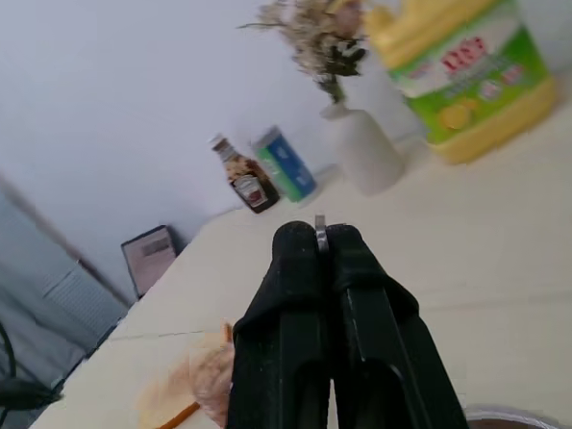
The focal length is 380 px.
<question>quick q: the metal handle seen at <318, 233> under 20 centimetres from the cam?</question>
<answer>yes</answer>
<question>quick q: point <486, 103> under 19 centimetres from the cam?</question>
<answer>no</answer>
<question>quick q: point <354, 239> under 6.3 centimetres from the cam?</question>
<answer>no</answer>
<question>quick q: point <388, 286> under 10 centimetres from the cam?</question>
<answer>yes</answer>
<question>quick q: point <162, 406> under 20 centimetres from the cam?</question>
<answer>no</answer>
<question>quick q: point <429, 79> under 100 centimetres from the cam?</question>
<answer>yes</answer>
